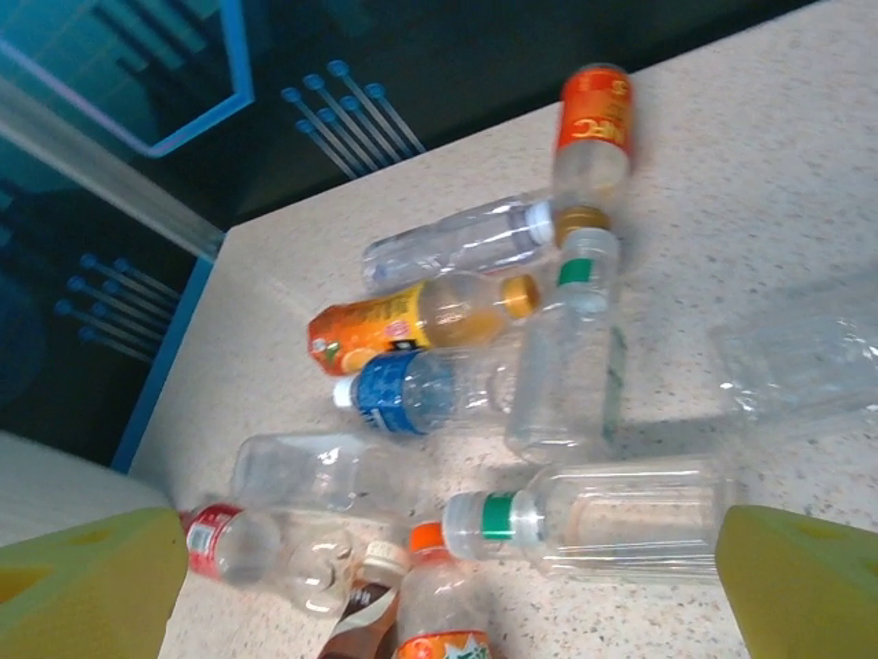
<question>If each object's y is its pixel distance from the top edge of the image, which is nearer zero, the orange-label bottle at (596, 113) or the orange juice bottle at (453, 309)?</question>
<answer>The orange-label bottle</answer>
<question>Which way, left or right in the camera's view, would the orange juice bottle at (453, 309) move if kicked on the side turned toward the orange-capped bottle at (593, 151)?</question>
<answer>Left</answer>
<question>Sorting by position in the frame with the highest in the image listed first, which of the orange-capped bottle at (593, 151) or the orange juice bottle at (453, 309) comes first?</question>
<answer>The orange-capped bottle</answer>
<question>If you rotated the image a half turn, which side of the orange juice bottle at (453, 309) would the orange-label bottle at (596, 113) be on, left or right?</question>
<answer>Left</answer>
